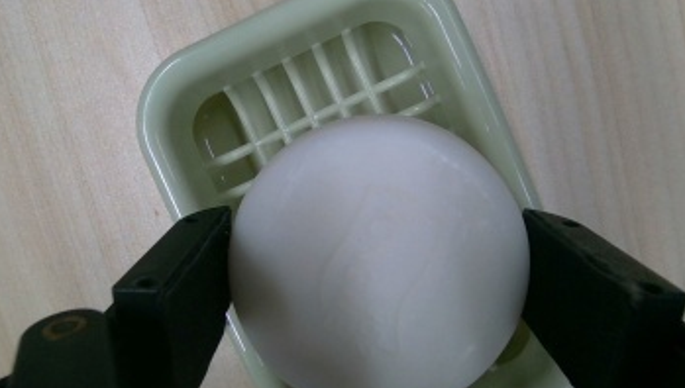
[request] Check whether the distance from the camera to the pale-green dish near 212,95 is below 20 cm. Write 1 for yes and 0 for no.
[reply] 1
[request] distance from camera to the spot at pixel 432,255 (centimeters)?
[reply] 7.0
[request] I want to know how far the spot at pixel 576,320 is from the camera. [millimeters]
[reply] 74
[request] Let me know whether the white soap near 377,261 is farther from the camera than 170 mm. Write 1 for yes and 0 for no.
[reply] 0
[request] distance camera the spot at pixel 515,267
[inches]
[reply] 2.9
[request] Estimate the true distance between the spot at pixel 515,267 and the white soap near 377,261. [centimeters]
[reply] 2.4
